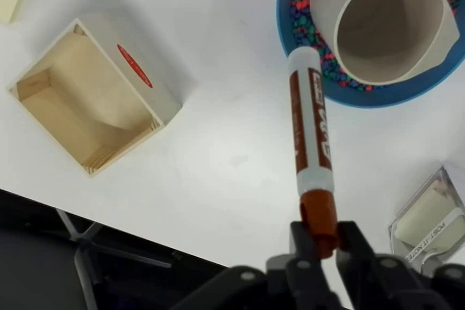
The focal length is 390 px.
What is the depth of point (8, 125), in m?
0.542
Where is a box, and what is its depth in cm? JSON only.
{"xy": [94, 91], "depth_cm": 48.9}
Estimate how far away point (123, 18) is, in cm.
43.8
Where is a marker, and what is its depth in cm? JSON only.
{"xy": [311, 129], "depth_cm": 18.6}
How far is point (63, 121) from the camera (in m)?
0.481
